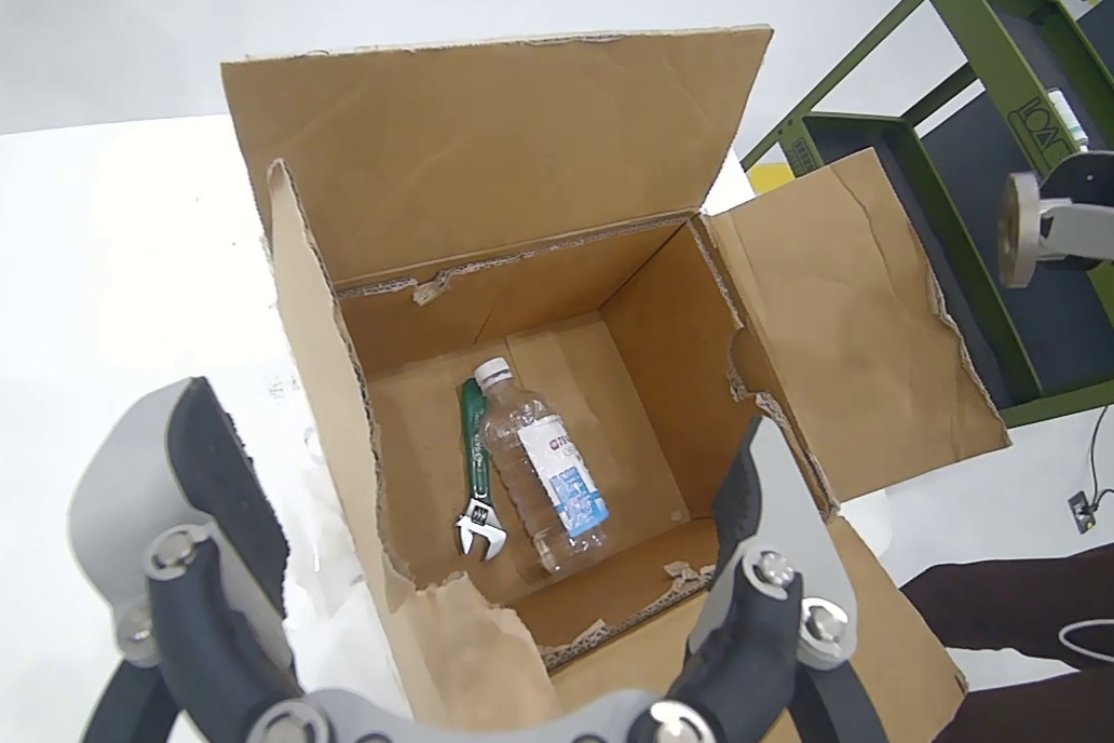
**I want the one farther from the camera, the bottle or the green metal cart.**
The green metal cart is the more distant one.

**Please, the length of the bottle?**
It's about 190 mm long.

